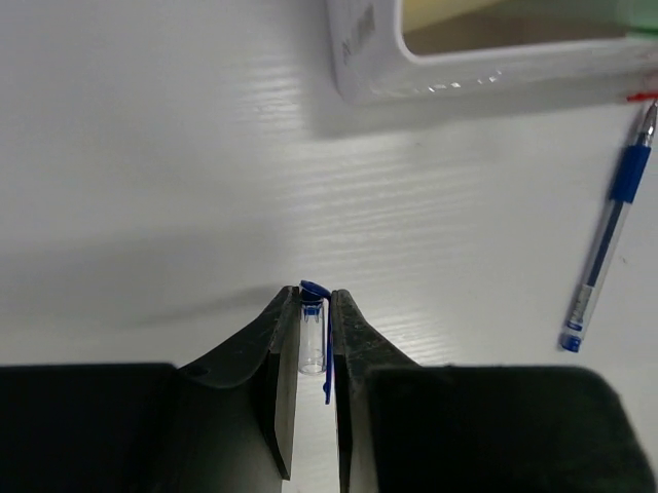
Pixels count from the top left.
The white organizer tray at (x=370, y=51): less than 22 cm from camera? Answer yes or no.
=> yes
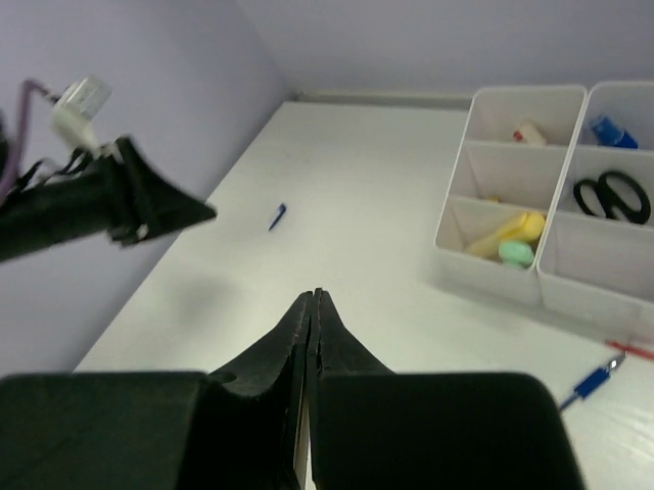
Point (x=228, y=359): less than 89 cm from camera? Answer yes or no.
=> yes
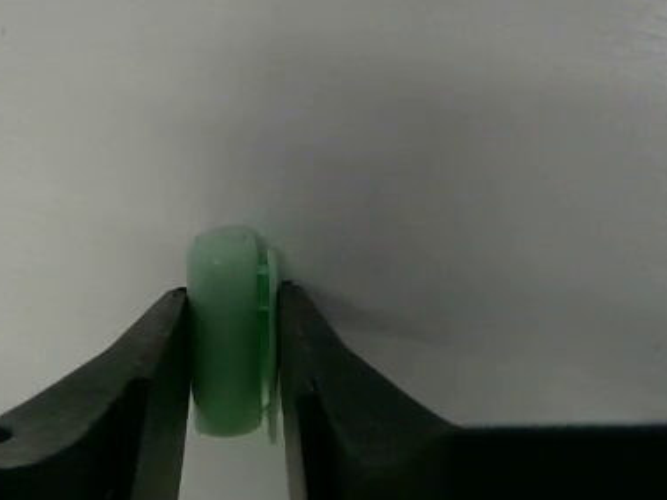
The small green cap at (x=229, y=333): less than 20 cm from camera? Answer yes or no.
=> yes
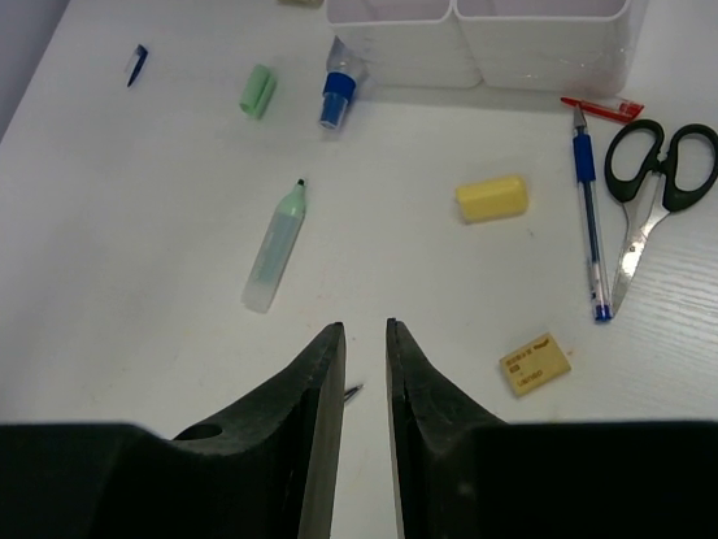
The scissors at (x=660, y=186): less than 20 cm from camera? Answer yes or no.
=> no
